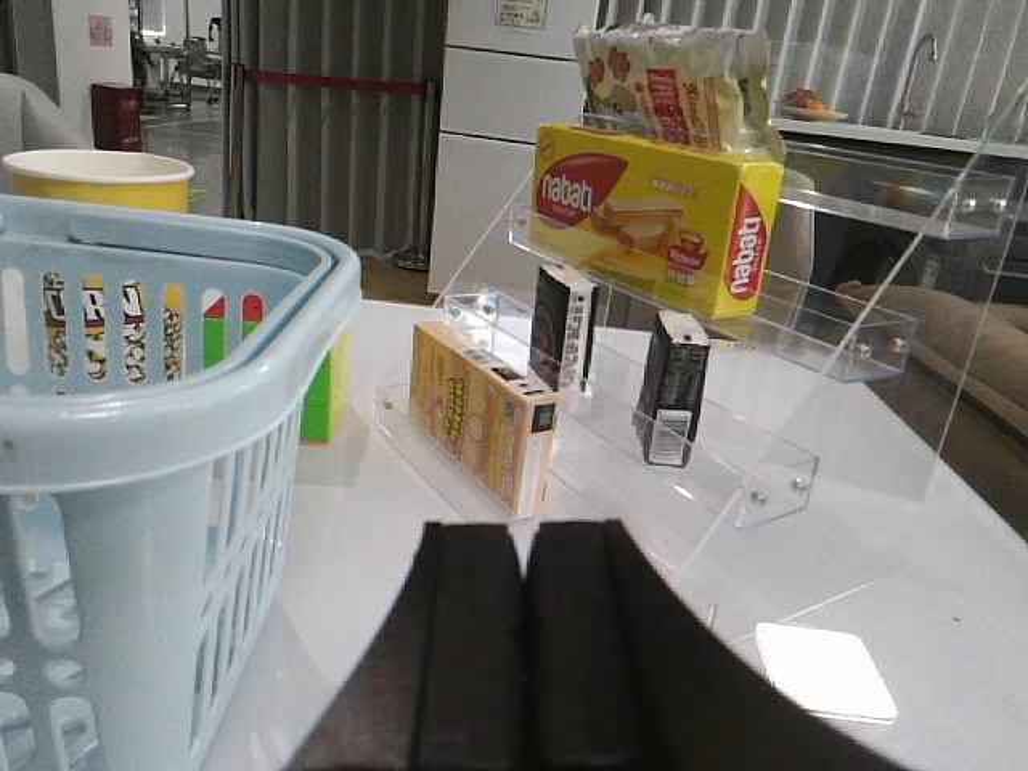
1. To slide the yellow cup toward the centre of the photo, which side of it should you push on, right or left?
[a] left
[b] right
[a]
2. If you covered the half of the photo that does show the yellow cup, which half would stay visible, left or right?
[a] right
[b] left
[a]
